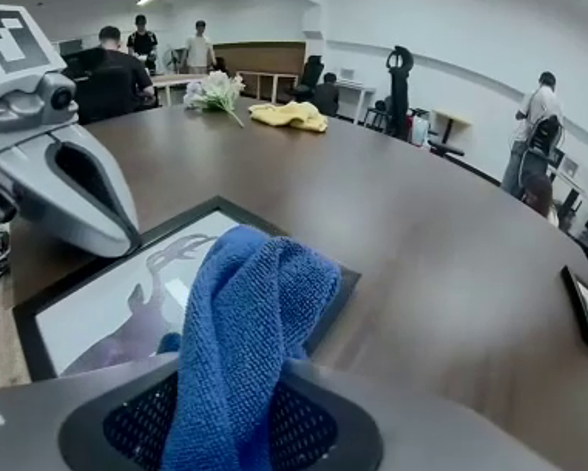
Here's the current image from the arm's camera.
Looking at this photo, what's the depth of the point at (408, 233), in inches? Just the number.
10
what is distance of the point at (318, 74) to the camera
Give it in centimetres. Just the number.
404
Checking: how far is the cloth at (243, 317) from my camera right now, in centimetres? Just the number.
8
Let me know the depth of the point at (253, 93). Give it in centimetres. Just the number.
471
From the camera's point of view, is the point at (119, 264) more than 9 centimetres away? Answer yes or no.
yes
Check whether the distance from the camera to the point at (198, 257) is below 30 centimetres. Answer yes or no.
yes
